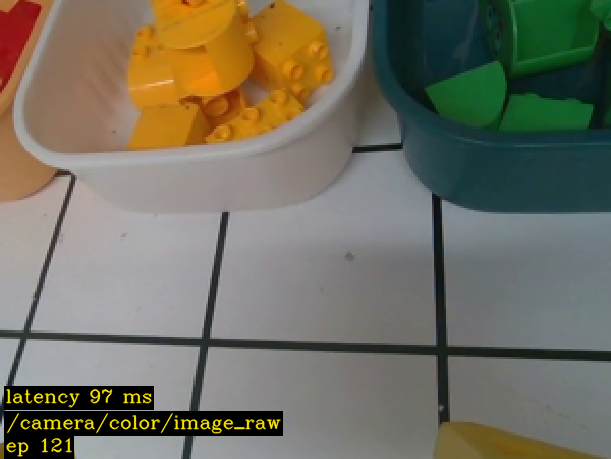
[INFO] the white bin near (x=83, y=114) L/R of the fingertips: Left
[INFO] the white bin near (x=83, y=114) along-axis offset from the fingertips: 22.2 cm
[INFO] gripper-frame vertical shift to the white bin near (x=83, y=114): 1.9 cm up
